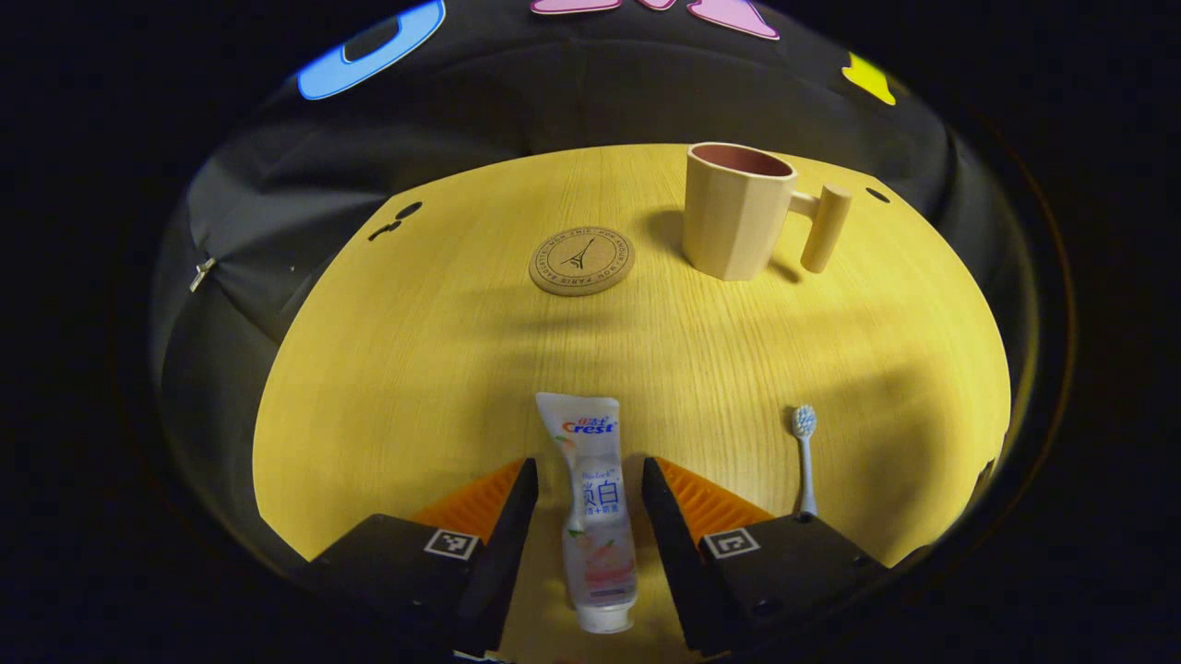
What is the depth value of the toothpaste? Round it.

6 inches.

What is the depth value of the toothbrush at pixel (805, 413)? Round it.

6 inches.

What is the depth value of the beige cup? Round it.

5 inches.

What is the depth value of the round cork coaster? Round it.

10 inches.

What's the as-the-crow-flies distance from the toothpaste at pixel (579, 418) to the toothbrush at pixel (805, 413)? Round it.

5 inches.

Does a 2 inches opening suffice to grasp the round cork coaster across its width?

No.

